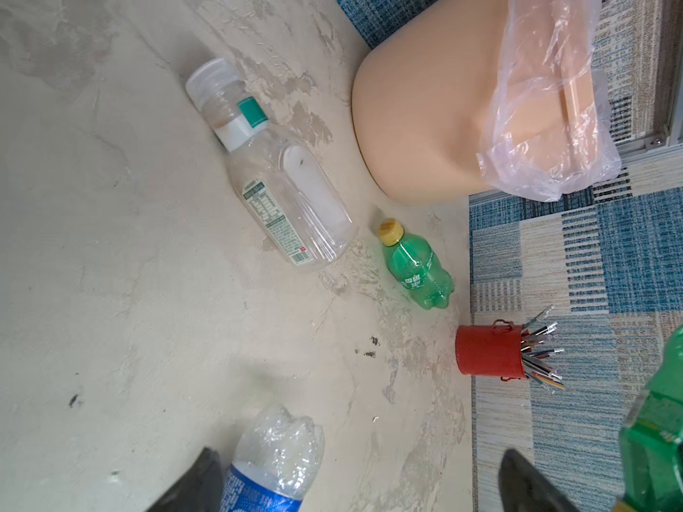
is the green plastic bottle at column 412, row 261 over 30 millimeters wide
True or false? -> True
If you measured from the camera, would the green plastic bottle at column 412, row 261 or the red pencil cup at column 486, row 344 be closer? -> The green plastic bottle, it seems.
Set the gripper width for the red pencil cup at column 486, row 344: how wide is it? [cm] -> I'd estimate 11.4 centimeters.
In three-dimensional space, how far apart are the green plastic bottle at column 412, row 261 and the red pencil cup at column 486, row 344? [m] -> I get 0.268 meters.
